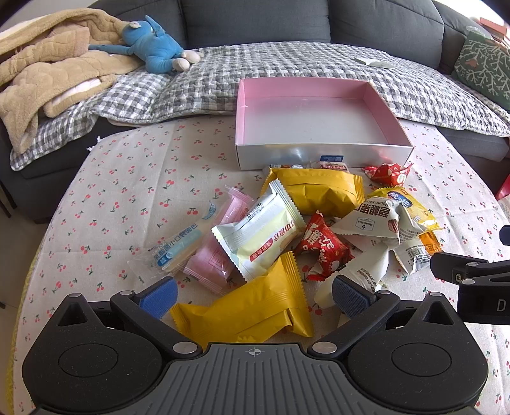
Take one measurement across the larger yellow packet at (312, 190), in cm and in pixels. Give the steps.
Physical size ≈ 5.1 cm
Endpoints: (310, 215), (315, 168)
Apparent size = √((315 − 310)² + (215 − 168)²) = 47 px
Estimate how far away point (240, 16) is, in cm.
62.9
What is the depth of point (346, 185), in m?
0.233
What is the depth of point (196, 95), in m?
0.423
